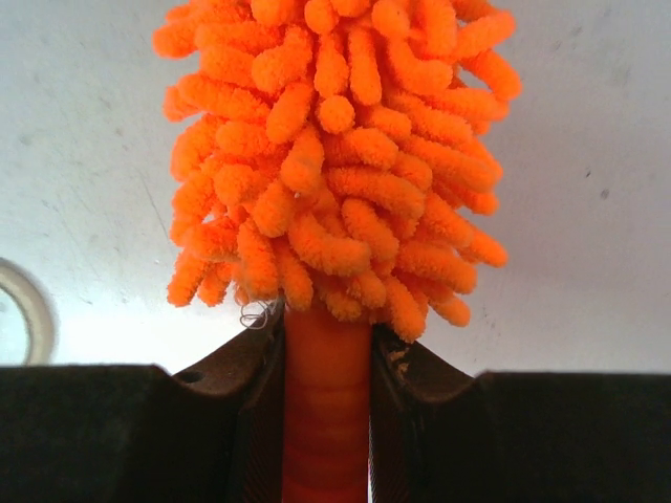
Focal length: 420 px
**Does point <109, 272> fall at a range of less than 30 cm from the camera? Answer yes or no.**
yes

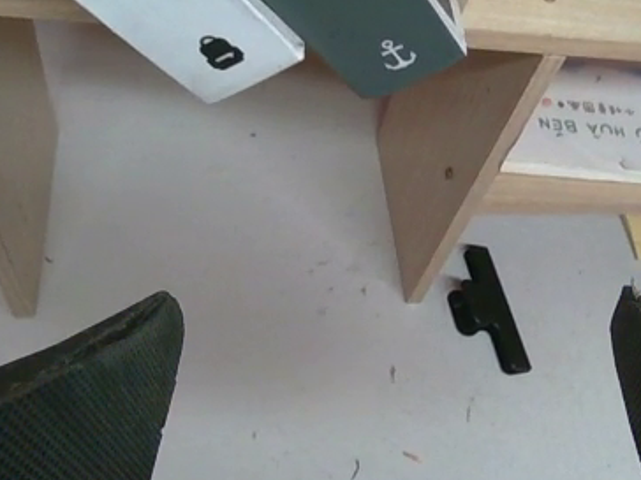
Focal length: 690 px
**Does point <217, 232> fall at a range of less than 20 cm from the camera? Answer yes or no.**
no

